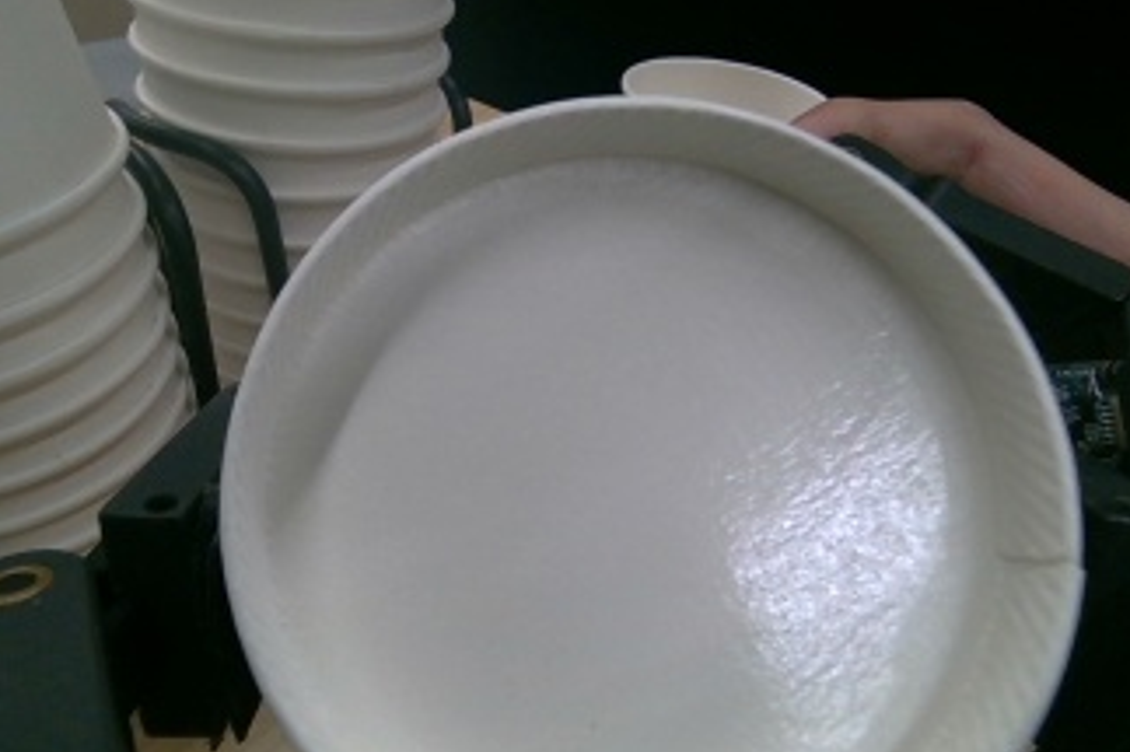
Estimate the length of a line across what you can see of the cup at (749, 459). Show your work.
Real size ≈ 8.0 cm
Opposite edges: (225, 459), (1072, 459)
Size in pixels = 1072 − 225 = 847 px
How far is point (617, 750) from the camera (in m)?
0.072
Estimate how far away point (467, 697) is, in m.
0.074
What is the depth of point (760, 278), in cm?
8.3
